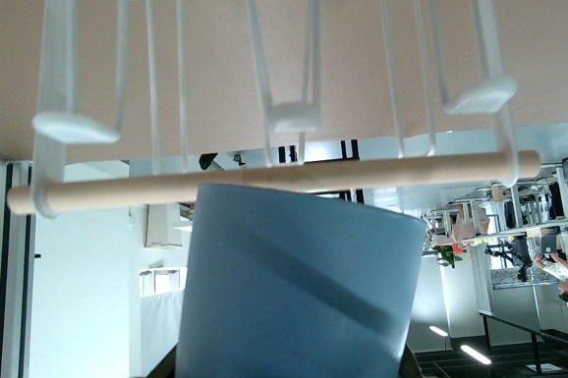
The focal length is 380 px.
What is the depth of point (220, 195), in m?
0.102
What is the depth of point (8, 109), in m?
0.433
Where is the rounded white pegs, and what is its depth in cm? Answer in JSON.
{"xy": [294, 117], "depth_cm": 36.7}
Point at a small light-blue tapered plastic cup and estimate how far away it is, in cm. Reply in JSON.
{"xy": [295, 307], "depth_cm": 9.6}
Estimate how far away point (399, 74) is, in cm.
43.7
